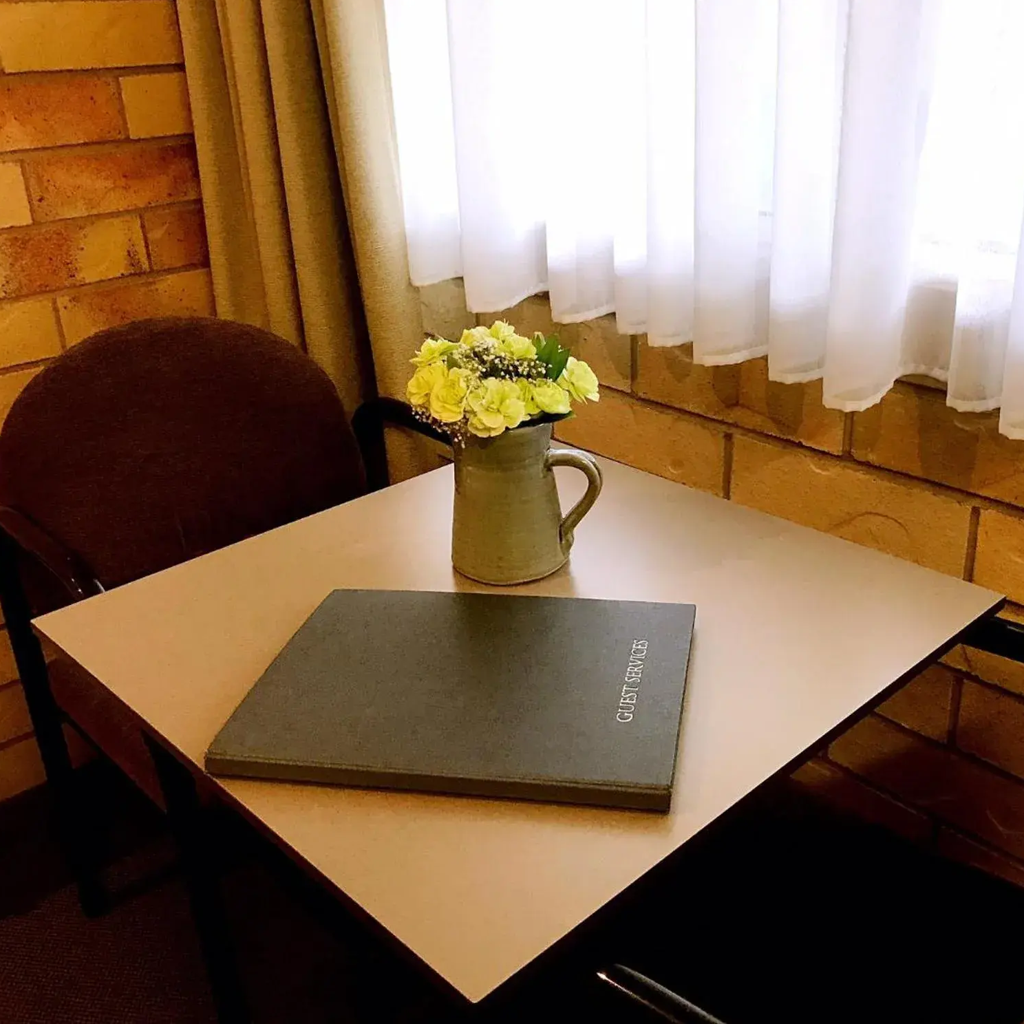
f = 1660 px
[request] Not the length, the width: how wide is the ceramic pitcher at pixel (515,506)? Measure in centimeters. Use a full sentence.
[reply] The ceramic pitcher at pixel (515,506) measures 13.9 centimeters across.
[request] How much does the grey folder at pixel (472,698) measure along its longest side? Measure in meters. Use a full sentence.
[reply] Along its longest axis, the grey folder at pixel (472,698) measures 0.331 meters.
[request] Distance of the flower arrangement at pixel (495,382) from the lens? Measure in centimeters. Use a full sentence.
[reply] The flower arrangement at pixel (495,382) sits 134.2 centimeters from the camera.
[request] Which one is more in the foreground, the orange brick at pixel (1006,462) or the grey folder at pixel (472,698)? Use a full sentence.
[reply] Depth-wise, of the orange brick at pixel (1006,462) and the grey folder at pixel (472,698), the nearer is the grey folder.
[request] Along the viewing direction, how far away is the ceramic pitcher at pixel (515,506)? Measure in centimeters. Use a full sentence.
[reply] The z-distance from the camera to the ceramic pitcher at pixel (515,506) is 139.7 centimeters.
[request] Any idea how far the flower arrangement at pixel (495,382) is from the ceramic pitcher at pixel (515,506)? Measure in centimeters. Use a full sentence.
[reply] The flower arrangement at pixel (495,382) and the ceramic pitcher at pixel (515,506) are 11.5 centimeters apart.
